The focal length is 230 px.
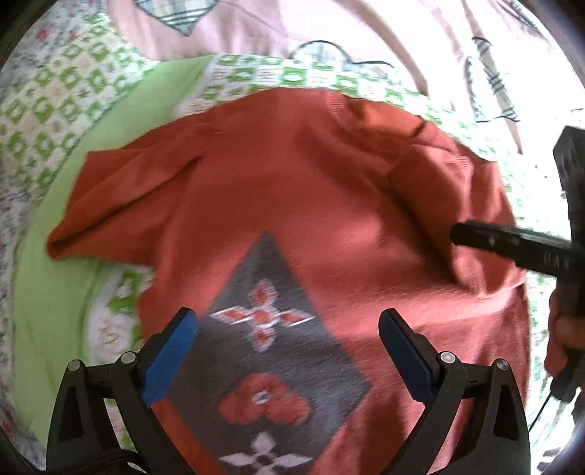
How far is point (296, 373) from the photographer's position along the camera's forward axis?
16.4 cm

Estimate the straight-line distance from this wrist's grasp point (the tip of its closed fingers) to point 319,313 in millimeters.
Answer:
60

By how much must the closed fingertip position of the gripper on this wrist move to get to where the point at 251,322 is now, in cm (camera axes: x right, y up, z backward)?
(-2.9, -2.5, -3.9)

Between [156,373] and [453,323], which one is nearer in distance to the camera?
[156,373]

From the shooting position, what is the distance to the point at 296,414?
0.151 metres

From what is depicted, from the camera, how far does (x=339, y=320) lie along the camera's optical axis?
180 millimetres

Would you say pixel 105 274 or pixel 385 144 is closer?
pixel 105 274

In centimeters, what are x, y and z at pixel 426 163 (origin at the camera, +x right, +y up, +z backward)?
(14.5, 8.6, -19.7)

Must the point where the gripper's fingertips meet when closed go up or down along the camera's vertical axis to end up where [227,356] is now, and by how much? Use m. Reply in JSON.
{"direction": "down", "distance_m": 0.050}

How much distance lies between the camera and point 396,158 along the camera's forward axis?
247mm

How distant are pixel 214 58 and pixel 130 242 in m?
0.325

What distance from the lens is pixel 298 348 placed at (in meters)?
0.171

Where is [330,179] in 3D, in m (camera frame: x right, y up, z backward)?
(0.041, 0.065, -0.215)

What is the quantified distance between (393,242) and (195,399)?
0.224 metres

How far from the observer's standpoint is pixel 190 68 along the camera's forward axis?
10.45 inches

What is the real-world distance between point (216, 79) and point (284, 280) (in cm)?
30.7

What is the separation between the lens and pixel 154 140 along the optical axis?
0.671ft

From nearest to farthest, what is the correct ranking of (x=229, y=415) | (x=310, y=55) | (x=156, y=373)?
(x=156, y=373) < (x=229, y=415) < (x=310, y=55)

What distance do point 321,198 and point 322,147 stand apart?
68 mm

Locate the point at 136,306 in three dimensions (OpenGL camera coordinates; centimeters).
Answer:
(-13.2, -5.3, -15.8)

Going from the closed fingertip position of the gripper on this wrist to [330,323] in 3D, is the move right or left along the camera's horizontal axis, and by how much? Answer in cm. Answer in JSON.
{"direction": "right", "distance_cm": 3.5}

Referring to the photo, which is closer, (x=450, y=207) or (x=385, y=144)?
(x=450, y=207)

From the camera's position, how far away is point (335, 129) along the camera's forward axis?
243mm

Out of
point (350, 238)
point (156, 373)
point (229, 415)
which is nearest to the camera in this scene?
point (156, 373)

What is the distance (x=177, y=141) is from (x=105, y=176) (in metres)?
0.099

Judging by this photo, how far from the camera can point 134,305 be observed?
15.8 centimetres

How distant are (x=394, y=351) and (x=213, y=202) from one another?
0.175 m
